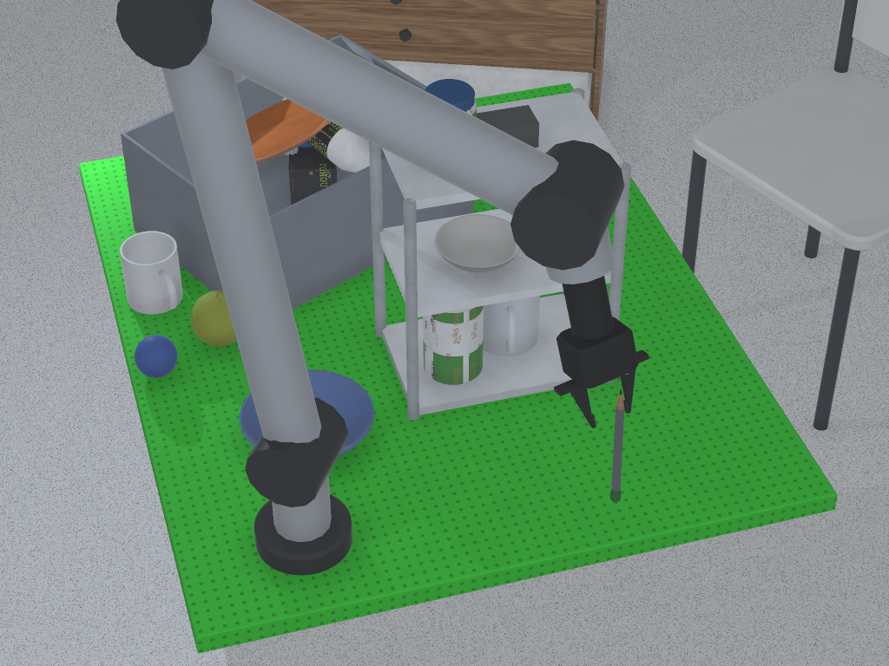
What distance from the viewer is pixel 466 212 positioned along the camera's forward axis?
104.45 inches

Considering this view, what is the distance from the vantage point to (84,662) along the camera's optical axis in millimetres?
2987

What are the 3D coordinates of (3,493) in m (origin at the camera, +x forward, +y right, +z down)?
(3.287, -0.808, 0.295)

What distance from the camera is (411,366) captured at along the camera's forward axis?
2259 mm

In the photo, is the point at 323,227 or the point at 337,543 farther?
the point at 323,227

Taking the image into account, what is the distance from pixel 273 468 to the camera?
2.02m

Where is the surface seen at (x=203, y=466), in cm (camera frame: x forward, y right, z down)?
(225.4, -30.2, 16.8)

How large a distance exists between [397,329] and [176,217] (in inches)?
13.91

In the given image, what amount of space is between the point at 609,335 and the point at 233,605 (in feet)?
1.92

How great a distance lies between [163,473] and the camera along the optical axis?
2.25m

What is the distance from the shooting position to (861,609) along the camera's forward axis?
3.07m

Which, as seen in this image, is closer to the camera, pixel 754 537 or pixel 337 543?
pixel 337 543

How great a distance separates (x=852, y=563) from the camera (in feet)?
10.34

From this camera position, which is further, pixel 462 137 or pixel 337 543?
pixel 337 543

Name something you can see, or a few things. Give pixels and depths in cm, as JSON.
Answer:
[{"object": "bowl", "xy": [477, 243], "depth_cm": 230.7}, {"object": "mug", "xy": [151, 272], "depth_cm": 243.8}]

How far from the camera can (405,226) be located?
2.12 meters

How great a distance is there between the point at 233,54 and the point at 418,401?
0.72 m

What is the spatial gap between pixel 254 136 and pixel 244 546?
70.1 cm
